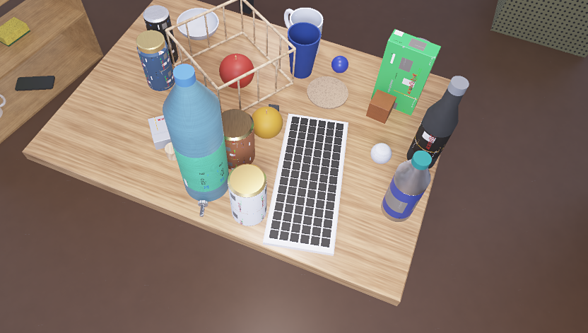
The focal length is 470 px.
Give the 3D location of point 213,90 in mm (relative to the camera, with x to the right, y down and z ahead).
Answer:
(-180, -171, 1043)

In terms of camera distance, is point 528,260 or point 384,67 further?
point 528,260

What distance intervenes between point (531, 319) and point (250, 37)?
1348 millimetres

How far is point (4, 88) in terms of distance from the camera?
2.026 meters

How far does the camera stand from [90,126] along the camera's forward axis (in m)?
0.975

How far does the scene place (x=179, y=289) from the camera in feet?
5.293

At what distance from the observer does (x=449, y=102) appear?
80.2 cm

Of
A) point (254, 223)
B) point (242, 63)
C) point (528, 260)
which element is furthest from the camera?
point (528, 260)

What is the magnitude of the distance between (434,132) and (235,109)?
37.1 centimetres

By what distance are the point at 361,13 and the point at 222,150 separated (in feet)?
6.085

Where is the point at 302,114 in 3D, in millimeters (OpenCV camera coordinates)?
(18, -114, 1020)

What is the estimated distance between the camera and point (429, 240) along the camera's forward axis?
1760 mm

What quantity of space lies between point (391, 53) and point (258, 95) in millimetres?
291

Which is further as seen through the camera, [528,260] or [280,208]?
[528,260]

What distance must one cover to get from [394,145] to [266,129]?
0.901ft

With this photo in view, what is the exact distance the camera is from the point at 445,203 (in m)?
1.847

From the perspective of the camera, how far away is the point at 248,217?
836 millimetres

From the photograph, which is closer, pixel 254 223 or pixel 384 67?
pixel 254 223

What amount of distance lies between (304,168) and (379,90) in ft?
0.815

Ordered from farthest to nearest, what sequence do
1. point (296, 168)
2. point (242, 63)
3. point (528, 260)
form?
point (528, 260), point (242, 63), point (296, 168)

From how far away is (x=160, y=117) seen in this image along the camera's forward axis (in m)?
0.962

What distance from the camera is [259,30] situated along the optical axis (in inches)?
45.31

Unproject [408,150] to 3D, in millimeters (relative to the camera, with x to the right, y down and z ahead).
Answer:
(238, -32, 972)
